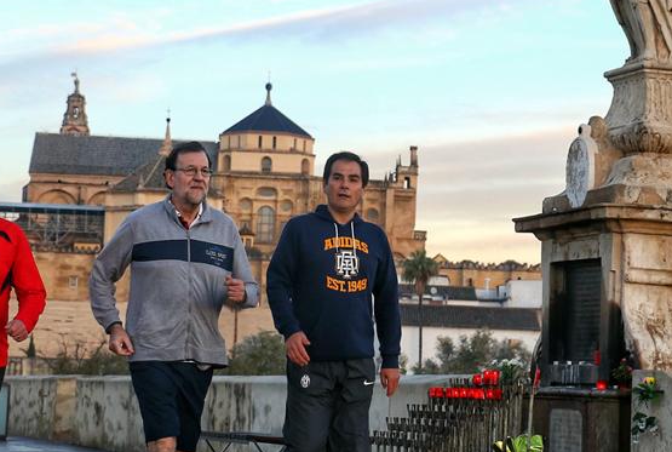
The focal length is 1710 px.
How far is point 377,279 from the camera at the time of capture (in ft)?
24.4

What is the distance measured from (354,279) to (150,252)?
2.84 feet

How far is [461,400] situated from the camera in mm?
10093

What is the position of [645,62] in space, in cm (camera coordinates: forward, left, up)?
(1155, -211, 111)

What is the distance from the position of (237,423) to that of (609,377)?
6577mm

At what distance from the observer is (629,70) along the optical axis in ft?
38.4

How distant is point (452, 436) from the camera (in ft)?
32.7

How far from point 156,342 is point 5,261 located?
0.74 meters

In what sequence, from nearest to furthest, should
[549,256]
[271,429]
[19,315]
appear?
[19,315], [549,256], [271,429]

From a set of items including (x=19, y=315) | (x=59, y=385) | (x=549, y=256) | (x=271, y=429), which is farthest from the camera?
(x=59, y=385)

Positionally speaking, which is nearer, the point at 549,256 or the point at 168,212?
the point at 168,212

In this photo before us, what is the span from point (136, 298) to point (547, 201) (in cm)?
524

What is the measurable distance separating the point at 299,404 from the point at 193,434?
46 centimetres

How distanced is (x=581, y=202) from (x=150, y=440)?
4928mm

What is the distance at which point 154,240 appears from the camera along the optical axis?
23.9ft

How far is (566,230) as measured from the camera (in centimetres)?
1149

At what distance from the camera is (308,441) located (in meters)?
7.17

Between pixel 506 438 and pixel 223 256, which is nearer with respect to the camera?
pixel 223 256

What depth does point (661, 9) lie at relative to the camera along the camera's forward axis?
38.2ft

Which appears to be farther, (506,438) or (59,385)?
(59,385)

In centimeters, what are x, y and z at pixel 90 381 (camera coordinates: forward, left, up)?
(2019, 287, -181)

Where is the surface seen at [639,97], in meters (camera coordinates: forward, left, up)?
(11.57, -2.07, 0.87)

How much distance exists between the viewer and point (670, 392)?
9495 millimetres
